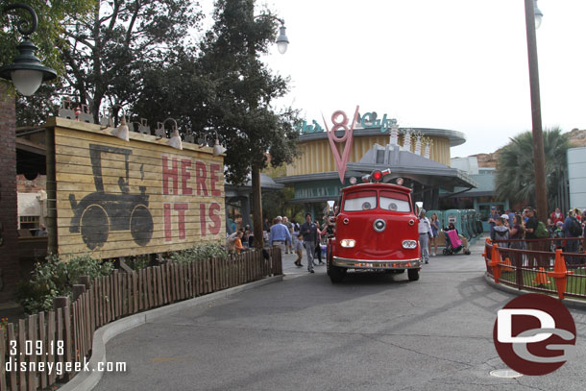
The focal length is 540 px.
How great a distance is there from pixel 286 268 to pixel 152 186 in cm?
867

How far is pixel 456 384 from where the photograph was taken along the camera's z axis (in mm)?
5406

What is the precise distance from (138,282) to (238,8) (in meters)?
10.3

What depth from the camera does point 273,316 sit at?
9.65m

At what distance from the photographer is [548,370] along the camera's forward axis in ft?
18.1

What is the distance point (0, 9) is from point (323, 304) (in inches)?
294

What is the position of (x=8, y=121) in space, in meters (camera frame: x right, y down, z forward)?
(-6.15, -1.60, 11.59)

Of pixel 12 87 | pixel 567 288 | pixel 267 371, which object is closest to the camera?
pixel 267 371

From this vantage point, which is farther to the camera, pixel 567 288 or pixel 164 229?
pixel 164 229

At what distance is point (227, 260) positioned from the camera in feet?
43.3

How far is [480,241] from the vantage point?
1299 inches

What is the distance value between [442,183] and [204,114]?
18.8 m

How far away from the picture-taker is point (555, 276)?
994cm

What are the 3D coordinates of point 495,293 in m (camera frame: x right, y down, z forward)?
(4.35, 2.11, 11.55)

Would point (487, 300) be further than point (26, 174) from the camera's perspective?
No

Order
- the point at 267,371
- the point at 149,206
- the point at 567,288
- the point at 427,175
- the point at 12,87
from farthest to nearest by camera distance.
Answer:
the point at 427,175
the point at 149,206
the point at 567,288
the point at 12,87
the point at 267,371

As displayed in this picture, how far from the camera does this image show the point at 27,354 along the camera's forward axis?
5137 mm

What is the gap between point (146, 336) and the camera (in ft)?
27.3

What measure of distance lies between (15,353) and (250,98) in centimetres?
1241

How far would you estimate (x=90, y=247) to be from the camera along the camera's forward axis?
34.0ft

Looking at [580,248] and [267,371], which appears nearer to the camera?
[267,371]

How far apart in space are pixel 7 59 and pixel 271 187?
27625 mm

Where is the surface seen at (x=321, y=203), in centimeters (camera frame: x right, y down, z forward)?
(224, 61, 4231)
